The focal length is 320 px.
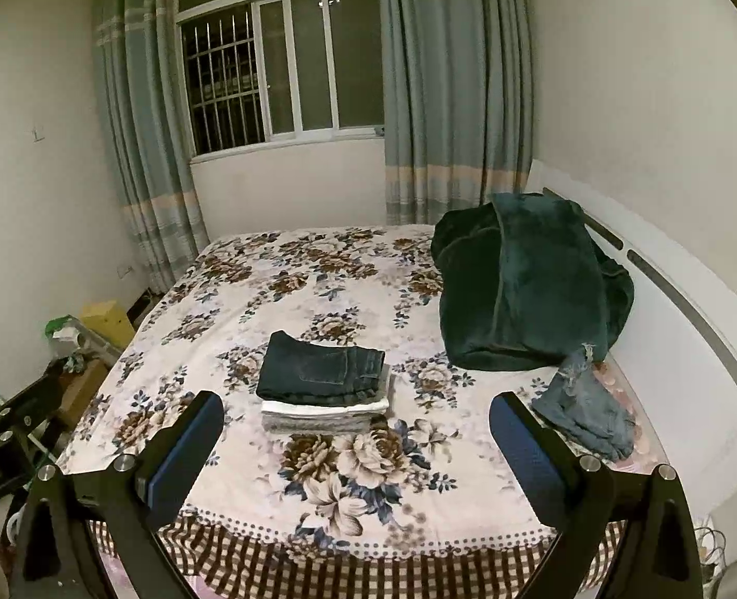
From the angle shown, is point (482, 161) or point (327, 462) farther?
point (482, 161)

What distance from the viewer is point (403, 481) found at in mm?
648

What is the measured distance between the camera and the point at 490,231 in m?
1.056

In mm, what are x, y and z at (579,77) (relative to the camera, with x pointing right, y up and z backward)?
(979, 1007, -951)

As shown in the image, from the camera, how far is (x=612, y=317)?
2.770 feet

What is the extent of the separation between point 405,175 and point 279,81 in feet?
3.317

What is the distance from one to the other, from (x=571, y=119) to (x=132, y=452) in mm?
2138

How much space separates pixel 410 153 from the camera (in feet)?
5.427

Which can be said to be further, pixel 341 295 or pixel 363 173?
pixel 363 173

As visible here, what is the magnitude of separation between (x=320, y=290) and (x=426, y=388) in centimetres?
61.1

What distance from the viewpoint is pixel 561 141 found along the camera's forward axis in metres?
1.250

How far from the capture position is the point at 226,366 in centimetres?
93.9

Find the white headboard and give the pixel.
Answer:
(681, 302)

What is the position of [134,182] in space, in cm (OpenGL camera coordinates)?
(-162.2, 82.6, -168.5)

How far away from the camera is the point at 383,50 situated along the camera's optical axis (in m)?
1.321

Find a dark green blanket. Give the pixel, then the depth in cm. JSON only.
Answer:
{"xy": [530, 281], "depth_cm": 87.0}

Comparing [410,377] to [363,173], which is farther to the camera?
[363,173]

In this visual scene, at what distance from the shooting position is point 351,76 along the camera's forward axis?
5.133 feet

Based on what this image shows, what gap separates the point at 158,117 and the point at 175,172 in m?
0.413
